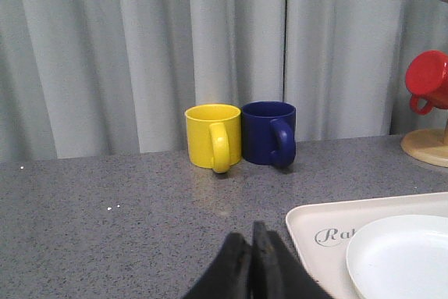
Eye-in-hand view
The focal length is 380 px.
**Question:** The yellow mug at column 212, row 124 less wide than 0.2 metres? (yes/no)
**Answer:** Yes

